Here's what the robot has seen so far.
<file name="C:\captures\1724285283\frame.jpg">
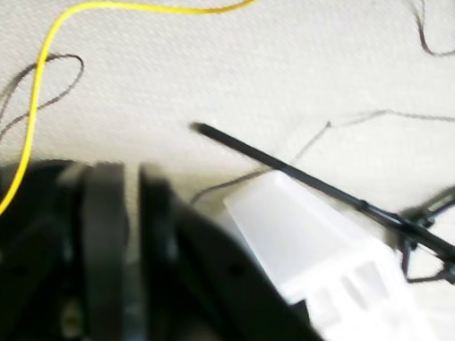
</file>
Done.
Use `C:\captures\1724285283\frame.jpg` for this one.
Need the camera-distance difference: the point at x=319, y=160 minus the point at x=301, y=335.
The point at x=319, y=160 is farther from the camera than the point at x=301, y=335 by 78.3 cm.

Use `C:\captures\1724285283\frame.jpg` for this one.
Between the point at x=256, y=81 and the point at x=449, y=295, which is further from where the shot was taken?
Comparing the point at x=449, y=295 with the point at x=256, y=81, the object at greater depth is the point at x=449, y=295.

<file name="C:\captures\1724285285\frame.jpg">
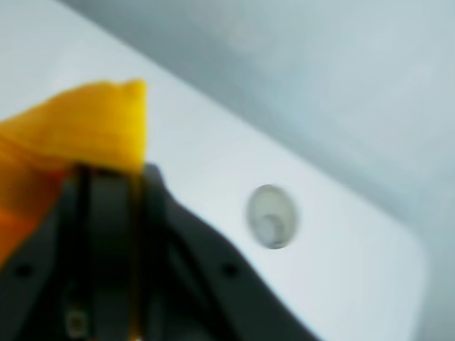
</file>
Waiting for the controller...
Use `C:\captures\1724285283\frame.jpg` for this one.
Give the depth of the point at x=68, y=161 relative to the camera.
The estimated depth of the point at x=68, y=161 from the camera is 73.5 cm.

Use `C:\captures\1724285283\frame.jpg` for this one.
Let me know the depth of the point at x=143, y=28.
The scene depth at the point at x=143, y=28 is 72.1 cm.

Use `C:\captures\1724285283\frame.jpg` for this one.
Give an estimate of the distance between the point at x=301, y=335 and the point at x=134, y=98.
The vector from the point at x=301, y=335 to the point at x=134, y=98 has a length of 70.3 cm.

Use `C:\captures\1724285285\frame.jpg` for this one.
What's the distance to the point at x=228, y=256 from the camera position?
The scene depth at the point at x=228, y=256 is 8.7 cm.

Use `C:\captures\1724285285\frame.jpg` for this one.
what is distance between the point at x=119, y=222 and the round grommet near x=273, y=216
Taking depth into account, the point at x=119, y=222 and the round grommet near x=273, y=216 are 47.8 cm apart.

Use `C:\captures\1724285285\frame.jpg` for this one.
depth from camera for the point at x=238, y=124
Seen from the camera, the point at x=238, y=124 lies at a depth of 57.8 cm.

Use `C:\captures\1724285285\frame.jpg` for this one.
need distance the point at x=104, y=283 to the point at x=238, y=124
A string stretched from the point at x=104, y=283 to the point at x=238, y=124 would measure 49.6 cm.

